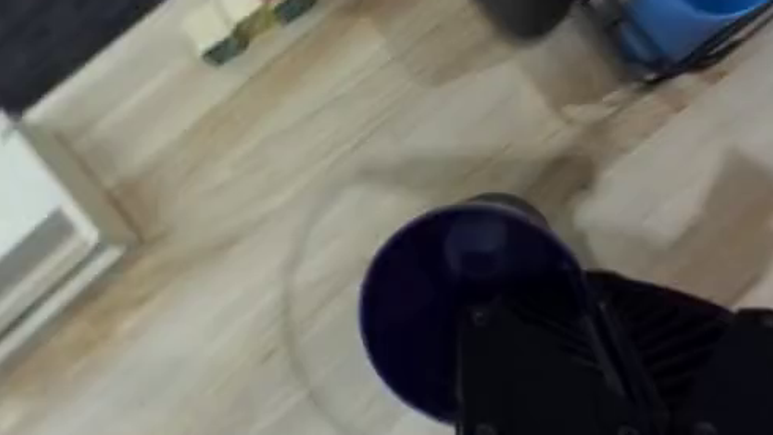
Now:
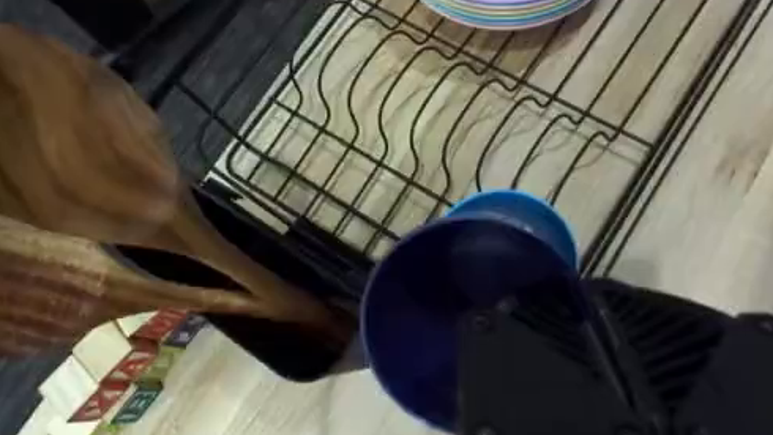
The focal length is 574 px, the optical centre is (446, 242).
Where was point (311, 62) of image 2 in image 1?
out of view
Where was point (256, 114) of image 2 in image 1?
out of view
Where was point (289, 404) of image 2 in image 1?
[430, 55]
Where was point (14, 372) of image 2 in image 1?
[39, 27]
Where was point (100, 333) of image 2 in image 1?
out of view
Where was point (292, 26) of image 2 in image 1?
out of view
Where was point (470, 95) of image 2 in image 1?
out of view
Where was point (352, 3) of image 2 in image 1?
out of view
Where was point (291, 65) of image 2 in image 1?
out of view
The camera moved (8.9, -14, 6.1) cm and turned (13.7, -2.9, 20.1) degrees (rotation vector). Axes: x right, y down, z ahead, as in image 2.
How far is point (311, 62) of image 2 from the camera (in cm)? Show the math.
In image 1: out of view, so can't triangulate
Depth ≈ 47.2 cm
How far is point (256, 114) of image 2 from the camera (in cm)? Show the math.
In image 1: out of view, so can't triangulate
Depth ≈ 46.5 cm
